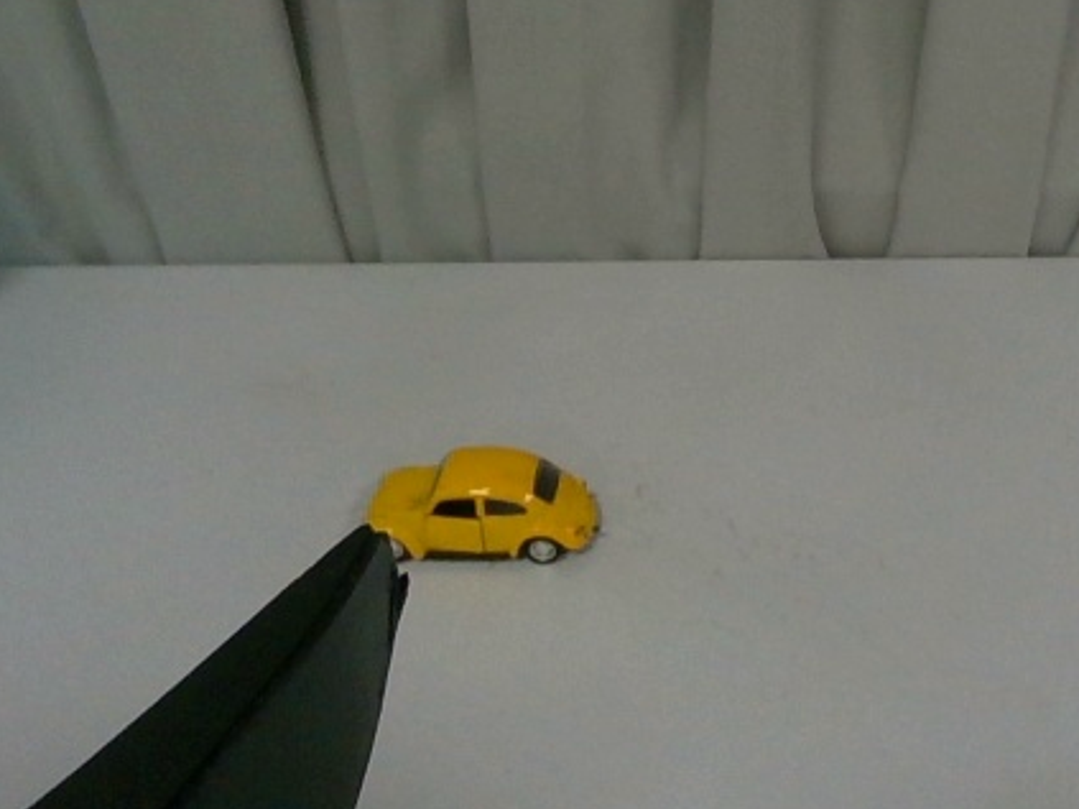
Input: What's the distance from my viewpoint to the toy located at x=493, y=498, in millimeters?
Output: The toy located at x=493, y=498 sits about 410 mm away.
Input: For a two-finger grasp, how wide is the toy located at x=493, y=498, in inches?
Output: Best guess: 1.8 in.
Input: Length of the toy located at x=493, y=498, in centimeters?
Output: Around 9.4 cm, longest side.
